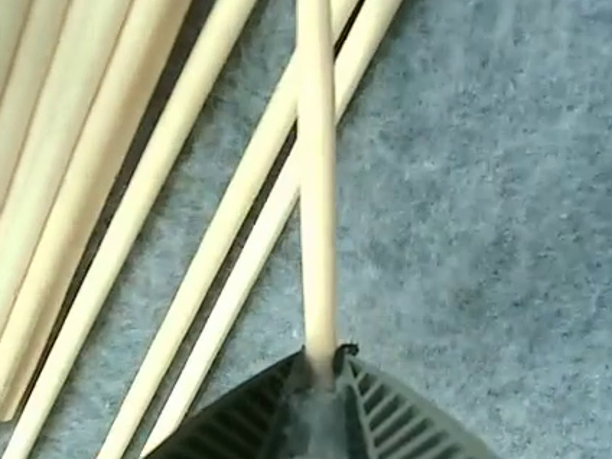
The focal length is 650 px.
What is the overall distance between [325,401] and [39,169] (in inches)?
2.85

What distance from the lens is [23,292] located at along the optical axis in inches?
5.89

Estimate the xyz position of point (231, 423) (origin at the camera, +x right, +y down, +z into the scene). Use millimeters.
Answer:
(-12, 32, 107)

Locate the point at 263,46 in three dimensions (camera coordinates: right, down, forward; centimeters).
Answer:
(-0.8, -3.4, 12.4)

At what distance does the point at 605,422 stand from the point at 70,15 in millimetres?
162

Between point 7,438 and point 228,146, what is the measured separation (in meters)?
0.109

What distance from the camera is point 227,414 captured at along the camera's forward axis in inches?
4.27

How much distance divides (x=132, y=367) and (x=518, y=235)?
10.0cm

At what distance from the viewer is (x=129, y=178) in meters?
0.138

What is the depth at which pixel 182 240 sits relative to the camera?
0.480 feet

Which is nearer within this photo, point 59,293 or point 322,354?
point 322,354

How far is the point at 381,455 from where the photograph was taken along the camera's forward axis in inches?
3.90

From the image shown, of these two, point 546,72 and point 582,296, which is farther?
point 582,296

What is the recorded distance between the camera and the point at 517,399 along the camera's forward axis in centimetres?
16.9

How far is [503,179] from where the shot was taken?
5.38 inches

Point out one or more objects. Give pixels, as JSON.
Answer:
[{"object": "single pale wooden chopstick", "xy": [316, 143]}]

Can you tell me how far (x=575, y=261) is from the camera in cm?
14.7

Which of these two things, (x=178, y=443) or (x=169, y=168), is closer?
(x=178, y=443)
